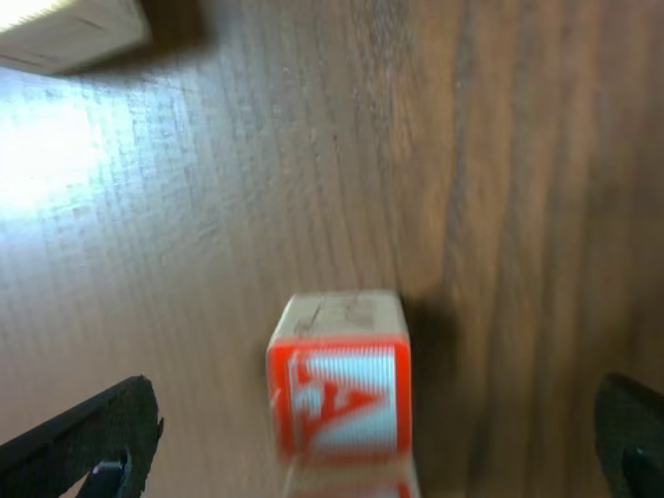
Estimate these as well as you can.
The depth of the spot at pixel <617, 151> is 0.109 metres.
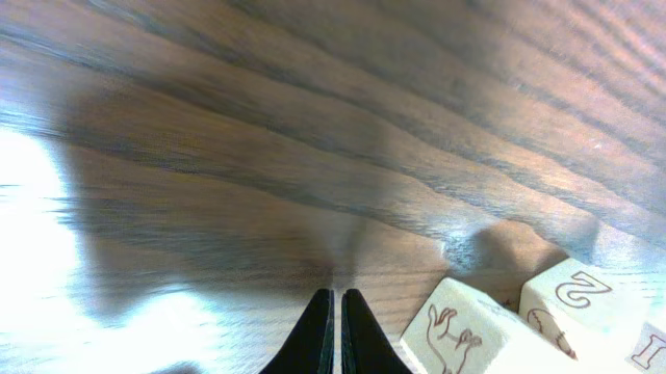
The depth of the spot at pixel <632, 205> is 0.155 metres.
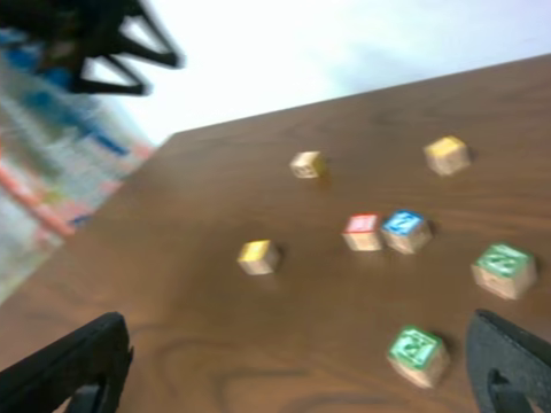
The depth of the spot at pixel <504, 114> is 0.470 metres.
